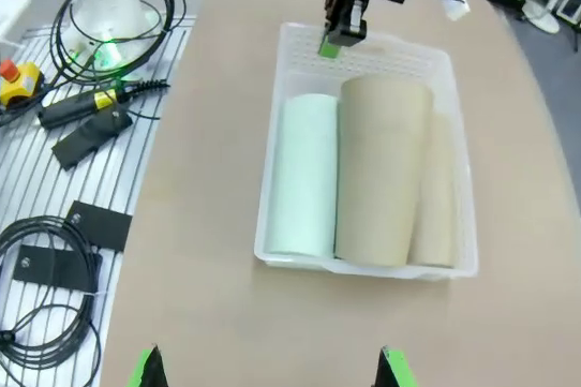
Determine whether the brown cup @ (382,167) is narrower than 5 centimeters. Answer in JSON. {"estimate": false}
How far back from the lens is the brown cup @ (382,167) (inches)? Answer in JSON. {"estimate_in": 12.1}
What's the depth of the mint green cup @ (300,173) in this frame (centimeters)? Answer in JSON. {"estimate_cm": 35.3}
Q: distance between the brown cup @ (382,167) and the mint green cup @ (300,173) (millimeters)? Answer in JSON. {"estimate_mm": 79}
